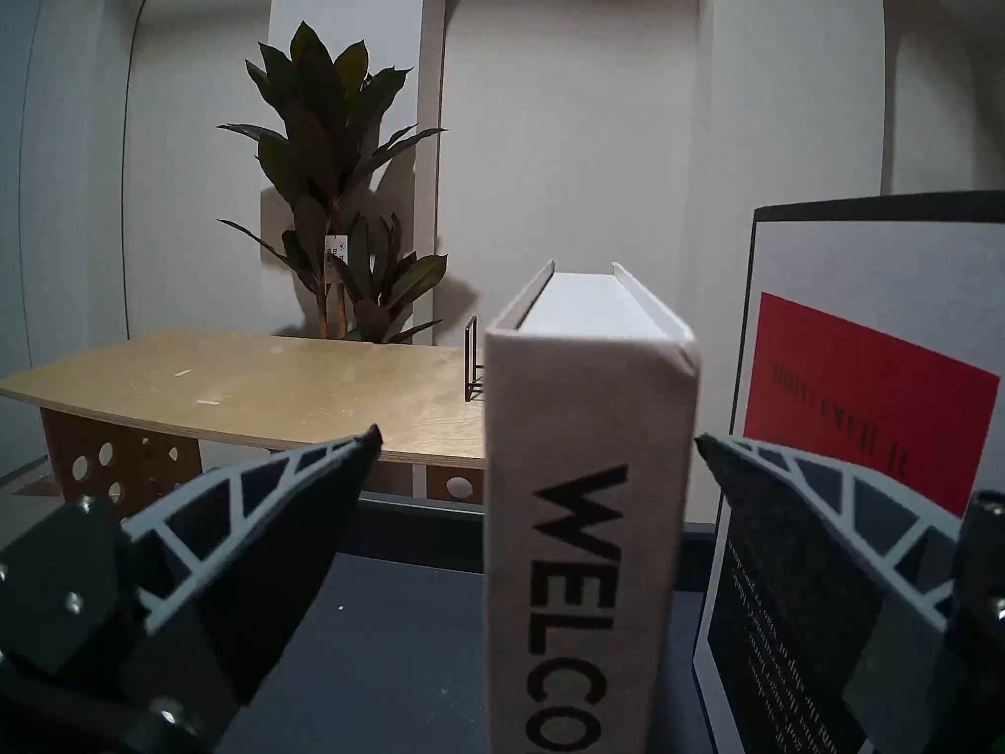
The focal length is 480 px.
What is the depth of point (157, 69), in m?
1.512
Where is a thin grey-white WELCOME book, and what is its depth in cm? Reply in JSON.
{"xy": [594, 367], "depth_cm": 6.5}
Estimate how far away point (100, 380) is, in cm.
84.3
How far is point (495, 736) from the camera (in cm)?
7.7
